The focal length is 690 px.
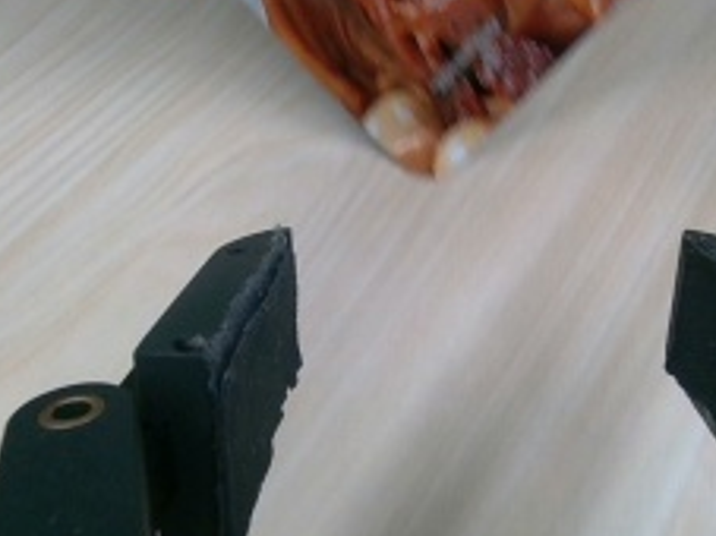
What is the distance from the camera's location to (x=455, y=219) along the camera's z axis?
7.67 inches

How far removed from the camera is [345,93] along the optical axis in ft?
0.65

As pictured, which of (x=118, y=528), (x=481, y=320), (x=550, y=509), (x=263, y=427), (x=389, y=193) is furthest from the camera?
(x=389, y=193)

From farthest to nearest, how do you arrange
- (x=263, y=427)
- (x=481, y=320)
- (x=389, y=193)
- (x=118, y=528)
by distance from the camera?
1. (x=389, y=193)
2. (x=481, y=320)
3. (x=263, y=427)
4. (x=118, y=528)

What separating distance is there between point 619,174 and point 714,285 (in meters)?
0.12

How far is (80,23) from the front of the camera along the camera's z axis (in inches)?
9.62

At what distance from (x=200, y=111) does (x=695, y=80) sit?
0.16m

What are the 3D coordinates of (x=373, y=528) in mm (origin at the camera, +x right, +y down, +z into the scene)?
(4, 59, 160)

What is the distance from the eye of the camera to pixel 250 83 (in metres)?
0.23

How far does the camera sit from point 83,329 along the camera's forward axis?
0.19 metres

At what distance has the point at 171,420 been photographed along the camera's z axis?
0.237ft

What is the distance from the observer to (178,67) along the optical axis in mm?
231

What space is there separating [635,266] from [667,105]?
0.198 feet

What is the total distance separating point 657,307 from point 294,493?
104 mm

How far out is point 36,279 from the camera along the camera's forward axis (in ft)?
0.65

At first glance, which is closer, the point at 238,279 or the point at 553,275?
the point at 238,279

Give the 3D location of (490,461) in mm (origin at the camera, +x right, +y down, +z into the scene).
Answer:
(32, 46, 164)

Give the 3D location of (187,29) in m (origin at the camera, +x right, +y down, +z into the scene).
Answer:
(-0.058, -0.082, 0.239)

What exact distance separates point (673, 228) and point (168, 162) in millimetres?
151

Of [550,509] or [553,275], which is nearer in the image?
[550,509]

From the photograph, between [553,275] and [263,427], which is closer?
[263,427]

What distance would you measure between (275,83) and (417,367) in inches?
4.19

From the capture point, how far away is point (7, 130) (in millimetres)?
224
